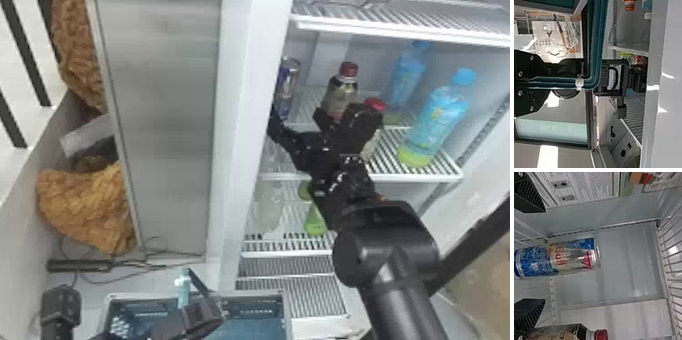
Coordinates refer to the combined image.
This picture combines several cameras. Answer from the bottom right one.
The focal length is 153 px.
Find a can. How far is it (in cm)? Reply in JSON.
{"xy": [572, 255], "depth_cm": 22.4}
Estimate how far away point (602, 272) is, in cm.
39.0
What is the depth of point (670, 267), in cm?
33.1
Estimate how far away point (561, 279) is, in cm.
39.5
